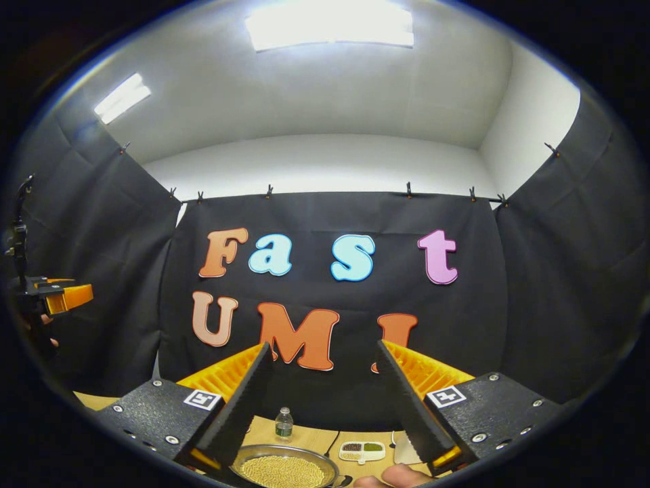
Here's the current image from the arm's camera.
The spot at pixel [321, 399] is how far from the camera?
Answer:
The camera is 66.8 centimeters from the spot at pixel [321, 399].
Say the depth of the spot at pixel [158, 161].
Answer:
Depth: 237.9 centimeters.
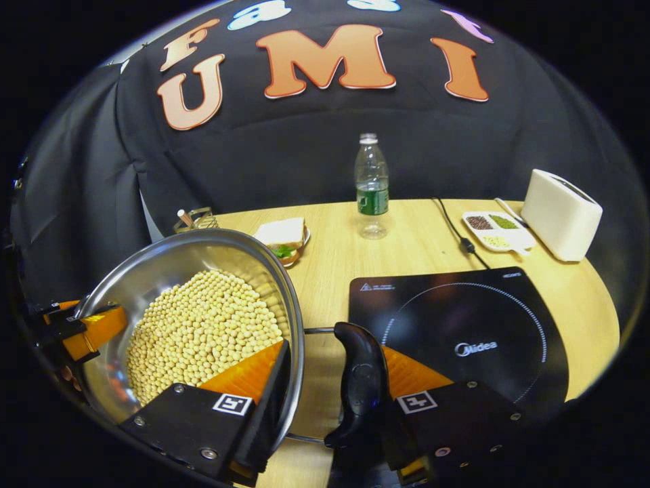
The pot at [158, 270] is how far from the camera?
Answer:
The camera is 20.1 centimeters from the pot at [158, 270].
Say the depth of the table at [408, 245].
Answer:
Depth: 37.8 centimeters.
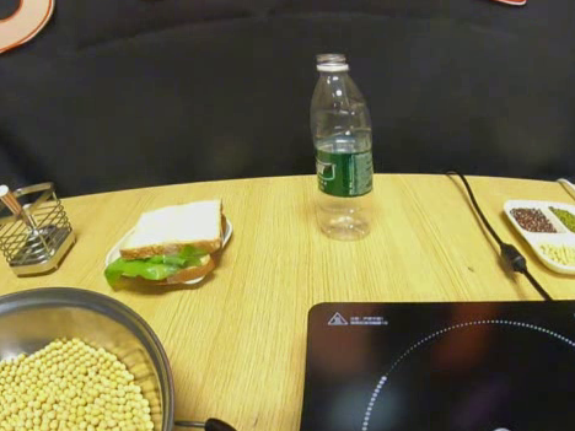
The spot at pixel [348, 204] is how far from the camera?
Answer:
The camera is 40.0 centimeters from the spot at pixel [348, 204].
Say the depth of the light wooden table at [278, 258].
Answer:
Depth: 39.2 centimeters.
